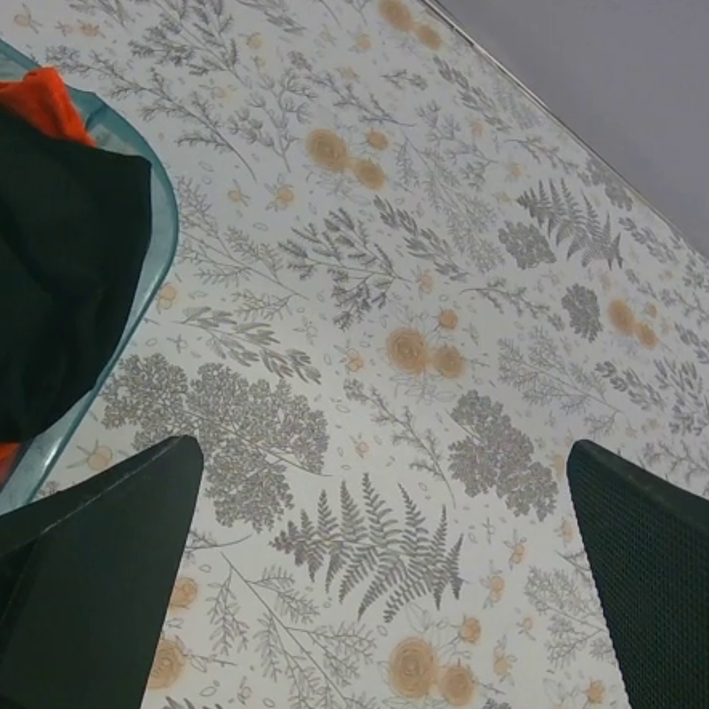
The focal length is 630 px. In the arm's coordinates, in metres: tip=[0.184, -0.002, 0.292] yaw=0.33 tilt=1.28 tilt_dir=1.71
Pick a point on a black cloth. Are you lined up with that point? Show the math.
Black cloth: pixel (18, 228)
Going straight down, the gripper lands at: (134, 543)
Gap right in the picture ≈ -0.090 m
Gap up in the picture ≈ 0.129 m
Picture right, in the arm's axes = (cos(yaw), sin(yaw)) = (cos(0.33), sin(0.33)) = (0.946, 0.324)
Picture up, in the arm's axes = (-sin(yaw), cos(yaw)) = (-0.324, 0.946)
Move = gap right × picture right + gap up × picture up = -0.090 × (0.946, 0.324) + 0.129 × (-0.324, 0.946) = (-0.127, 0.093) m
New position = tip + move = (0.184, -0.002) + (-0.127, 0.093) = (0.057, 0.091) m
Distance to move = √((-0.127)² + 0.093²) = 0.157 m
Lined up (within 0.02 m)? 0.157 ≥ 0.02, so no
